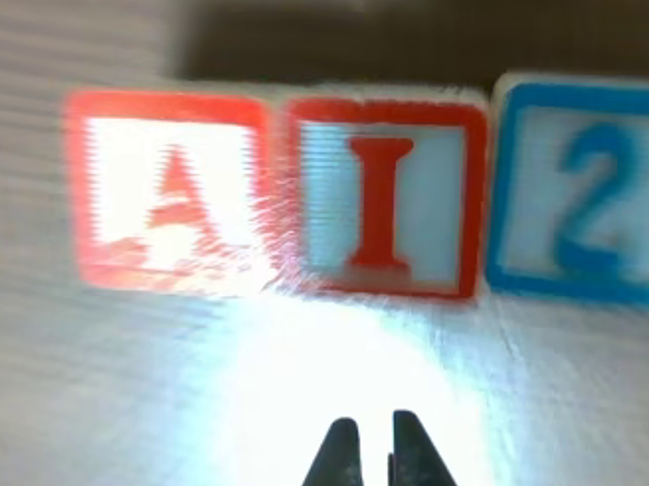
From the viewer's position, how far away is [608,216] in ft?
0.261

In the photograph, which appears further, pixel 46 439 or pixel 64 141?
pixel 46 439

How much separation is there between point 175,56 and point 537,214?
0.071 meters

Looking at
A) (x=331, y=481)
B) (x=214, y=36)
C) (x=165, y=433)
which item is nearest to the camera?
(x=331, y=481)

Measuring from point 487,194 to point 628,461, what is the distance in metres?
0.072

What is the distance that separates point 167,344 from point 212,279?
0.150 ft

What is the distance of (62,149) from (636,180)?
101 millimetres

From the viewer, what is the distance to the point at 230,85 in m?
0.115

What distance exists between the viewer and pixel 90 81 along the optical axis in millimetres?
120

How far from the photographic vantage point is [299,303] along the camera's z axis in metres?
0.125

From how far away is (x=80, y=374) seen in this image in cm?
13.9

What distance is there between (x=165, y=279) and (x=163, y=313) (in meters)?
0.038

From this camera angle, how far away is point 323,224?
0.286ft

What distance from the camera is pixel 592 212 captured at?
0.080m

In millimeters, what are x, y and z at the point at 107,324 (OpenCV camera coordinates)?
(-44, 17, 134)

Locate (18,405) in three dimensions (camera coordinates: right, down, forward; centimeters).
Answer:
(-6.7, 3.6, 14.5)

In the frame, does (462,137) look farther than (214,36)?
No

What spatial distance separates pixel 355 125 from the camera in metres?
0.083

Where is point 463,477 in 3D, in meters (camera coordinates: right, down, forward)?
(0.028, 0.047, 0.128)

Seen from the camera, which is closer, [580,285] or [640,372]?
[580,285]

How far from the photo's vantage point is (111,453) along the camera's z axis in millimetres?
143

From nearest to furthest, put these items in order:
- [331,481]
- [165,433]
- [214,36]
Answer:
[331,481] < [214,36] < [165,433]

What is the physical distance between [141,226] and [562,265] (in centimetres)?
5.8
